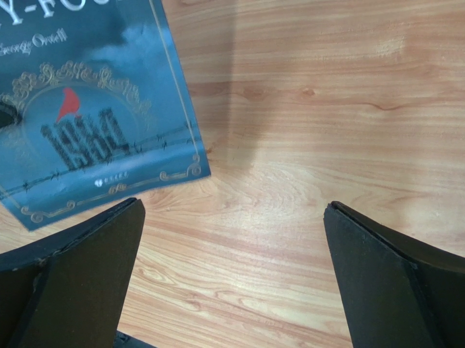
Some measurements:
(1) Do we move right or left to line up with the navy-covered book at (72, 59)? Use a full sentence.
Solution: With respect to the fingers, the navy-covered book at (72, 59) is located on the left.
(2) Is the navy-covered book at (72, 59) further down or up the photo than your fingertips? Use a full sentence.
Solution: The navy-covered book at (72, 59) is further up in the photo.
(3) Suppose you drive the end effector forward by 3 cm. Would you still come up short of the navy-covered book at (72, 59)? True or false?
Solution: true
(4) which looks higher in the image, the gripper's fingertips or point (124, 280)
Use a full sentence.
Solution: The gripper's fingertips are higher in the image.
